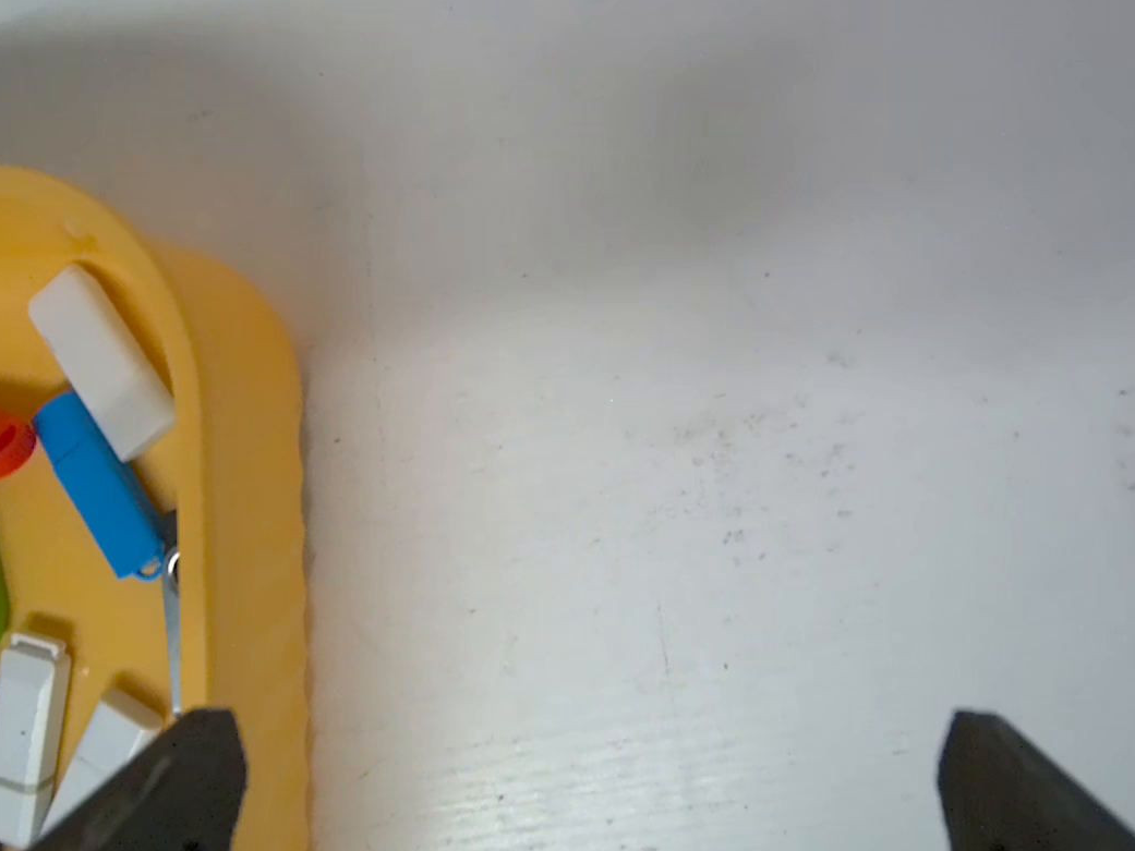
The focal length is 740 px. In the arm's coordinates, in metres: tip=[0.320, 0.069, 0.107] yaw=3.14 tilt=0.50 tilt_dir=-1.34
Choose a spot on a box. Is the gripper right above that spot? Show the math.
Box: pixel (248, 477)
Spot straight below the gripper: (618, 548)
Gap right in the image ≈ -0.081 m
Gap up in the image ≈ 0.023 m
Image right, in the arm's axes = (cos(yaw), sin(yaw)) = (cos(3.14), sin(3.14)) = (-1.000, 0.002)
Image up, in the arm's axes = (-sin(yaw), cos(yaw)) = (-0.002, -1.000)
Move = gap right × image right + gap up × image up = -0.081 × (-1.000, 0.002) + 0.023 × (-0.002, -1.000) = (0.081, -0.023) m
New position = tip + move = (0.320, 0.069) + (0.081, -0.023) = (0.401, 0.046) m
Distance to move = √(0.081² + (-0.023)²) = 0.084 m
Lined up (within 0.02 m)? 0.084 ≥ 0.02, so no
